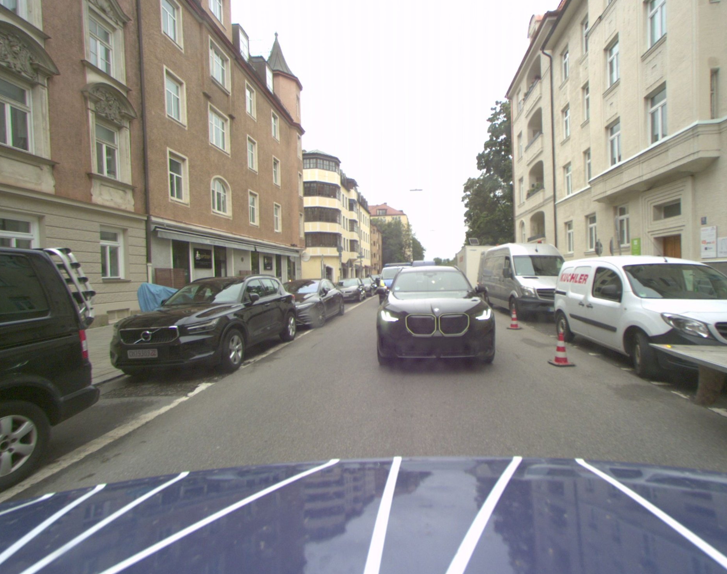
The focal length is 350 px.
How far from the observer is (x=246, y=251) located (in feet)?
71.0

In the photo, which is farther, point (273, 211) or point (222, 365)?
point (273, 211)

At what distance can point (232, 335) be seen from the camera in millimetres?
6258

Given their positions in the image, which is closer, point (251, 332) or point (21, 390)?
point (21, 390)

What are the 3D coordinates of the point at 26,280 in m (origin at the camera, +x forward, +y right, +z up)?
(3.49, -2.99, 0.06)

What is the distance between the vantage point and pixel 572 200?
20014 mm

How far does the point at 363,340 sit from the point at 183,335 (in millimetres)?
4399

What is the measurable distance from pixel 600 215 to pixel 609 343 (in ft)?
49.1

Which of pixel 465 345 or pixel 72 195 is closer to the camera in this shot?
pixel 465 345

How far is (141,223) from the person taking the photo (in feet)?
44.9

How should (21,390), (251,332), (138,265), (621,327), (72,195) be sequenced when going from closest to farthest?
(21,390) < (621,327) < (251,332) < (72,195) < (138,265)

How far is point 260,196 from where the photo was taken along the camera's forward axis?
2352 cm

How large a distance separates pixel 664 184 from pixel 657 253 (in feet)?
8.78

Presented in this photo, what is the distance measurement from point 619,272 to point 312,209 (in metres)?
42.3

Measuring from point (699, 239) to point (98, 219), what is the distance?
63.9 ft

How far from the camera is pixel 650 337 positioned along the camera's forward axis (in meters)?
4.29

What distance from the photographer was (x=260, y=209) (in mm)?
23554

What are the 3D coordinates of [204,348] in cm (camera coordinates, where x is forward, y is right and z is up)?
(557, -234, -92)

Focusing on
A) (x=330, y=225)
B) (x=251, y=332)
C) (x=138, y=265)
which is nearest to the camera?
(x=251, y=332)

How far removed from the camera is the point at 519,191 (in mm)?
30924

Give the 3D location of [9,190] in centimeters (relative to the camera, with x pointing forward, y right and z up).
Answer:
(958, -860, 237)

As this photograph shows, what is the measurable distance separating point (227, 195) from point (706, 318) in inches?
801

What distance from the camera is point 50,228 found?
34.6ft
